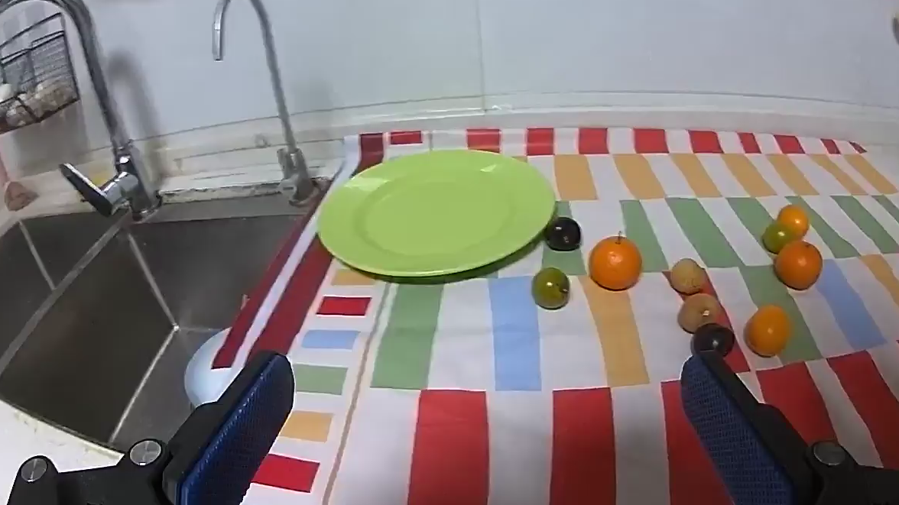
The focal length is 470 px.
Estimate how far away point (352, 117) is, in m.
0.574
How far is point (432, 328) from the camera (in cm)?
31.9
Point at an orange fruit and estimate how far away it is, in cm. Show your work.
Position in the image: (613, 257)
Opposite edges: (615, 236), (615, 289)
Span in the image = 289 - 236 = 53 px
Physical span ≈ 3.9 cm
Depth = focal length × physical span / span in the image = 470 × 3.9 / 53 = 34.6 cm
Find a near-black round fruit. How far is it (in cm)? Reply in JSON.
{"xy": [562, 234], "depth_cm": 37.7}
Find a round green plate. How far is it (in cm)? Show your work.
Position in the image: (439, 213)
Opposite edges: (319, 235), (552, 192)
Span in the image = √((552 - 319)² + (235 - 192)²) = 237 px
Physical span ≈ 21.6 cm
Depth = focal length × physical span / span in the image = 470 × 21.6 / 237 = 42.8 cm
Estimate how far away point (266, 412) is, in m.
0.087
